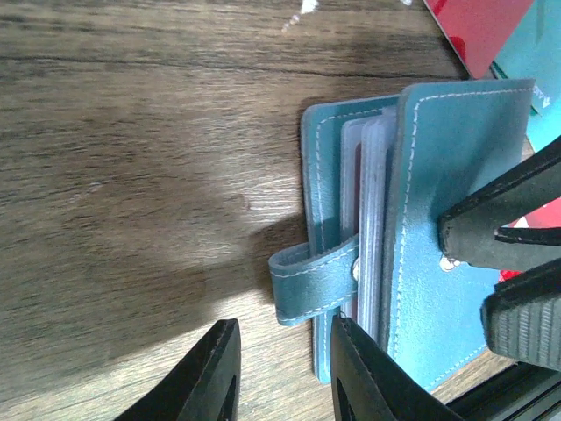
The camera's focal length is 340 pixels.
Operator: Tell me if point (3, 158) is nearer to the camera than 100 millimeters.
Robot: yes
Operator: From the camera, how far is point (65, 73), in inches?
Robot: 2.7 inches
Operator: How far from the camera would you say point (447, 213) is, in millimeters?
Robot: 95 millimeters
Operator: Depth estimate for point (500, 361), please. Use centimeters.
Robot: 21.7 centimeters
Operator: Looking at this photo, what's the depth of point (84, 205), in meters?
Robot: 0.077 meters
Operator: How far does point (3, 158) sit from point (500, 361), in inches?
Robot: 10.5 inches
